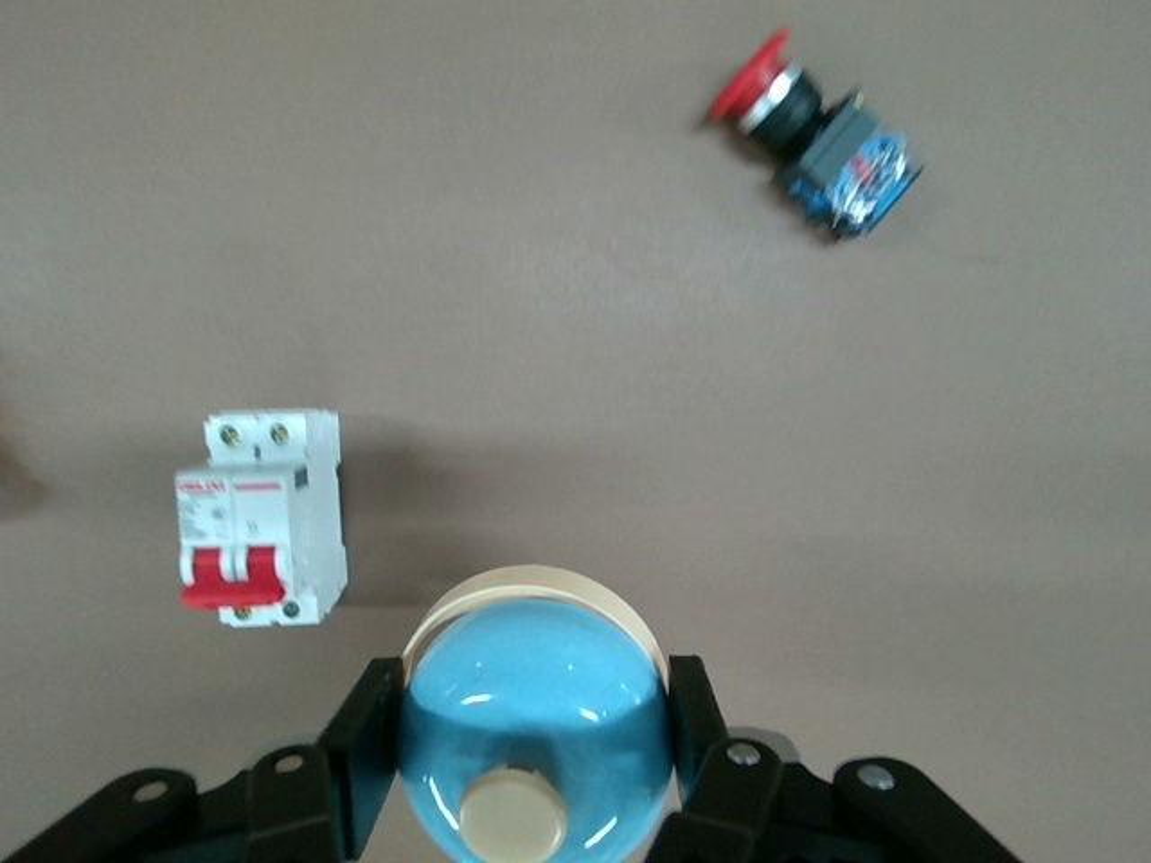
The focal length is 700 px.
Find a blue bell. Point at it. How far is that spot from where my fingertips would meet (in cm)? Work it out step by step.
Where the fingertips would meet: at (533, 687), depth: about 16.4 cm
Blue bell: at (535, 720), depth: about 12.4 cm
Forward = object depth - fingertip depth = 12.4 - 16.4 = -4.0 cm
Right of the fingertips: about 0.3 cm
Down from the fingertips: about -0.9 cm
Total distance = sqrt(forward^2 + right^2 + down^2) = sqrt((-4.0)^2 + 0.3^2 + (-0.9)^2) = 4.1 cm
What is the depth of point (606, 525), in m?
0.298
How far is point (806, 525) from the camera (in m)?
0.303
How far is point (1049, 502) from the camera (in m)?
0.308
